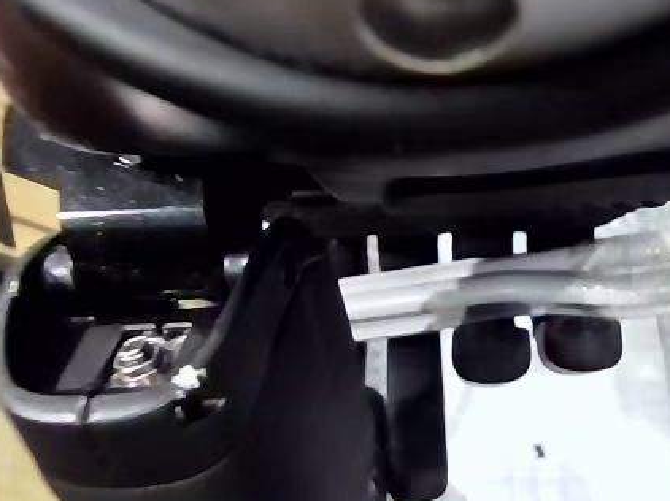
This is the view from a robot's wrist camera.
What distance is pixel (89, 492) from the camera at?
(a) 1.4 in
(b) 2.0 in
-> b
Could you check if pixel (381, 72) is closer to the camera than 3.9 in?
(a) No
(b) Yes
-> b
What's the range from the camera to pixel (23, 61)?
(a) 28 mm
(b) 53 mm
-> b
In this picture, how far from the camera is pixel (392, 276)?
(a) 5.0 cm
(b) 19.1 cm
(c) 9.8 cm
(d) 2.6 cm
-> c
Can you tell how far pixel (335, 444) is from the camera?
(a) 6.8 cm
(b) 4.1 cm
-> a
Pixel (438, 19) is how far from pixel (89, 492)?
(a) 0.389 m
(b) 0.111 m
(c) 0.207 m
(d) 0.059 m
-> d
